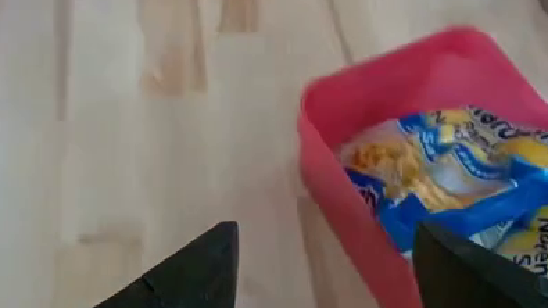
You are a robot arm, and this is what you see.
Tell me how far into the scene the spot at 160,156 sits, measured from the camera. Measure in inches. 10.7 in
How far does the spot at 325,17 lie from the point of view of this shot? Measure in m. 0.338 m
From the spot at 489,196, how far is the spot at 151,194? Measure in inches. 7.0 in
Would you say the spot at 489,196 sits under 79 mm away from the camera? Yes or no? no
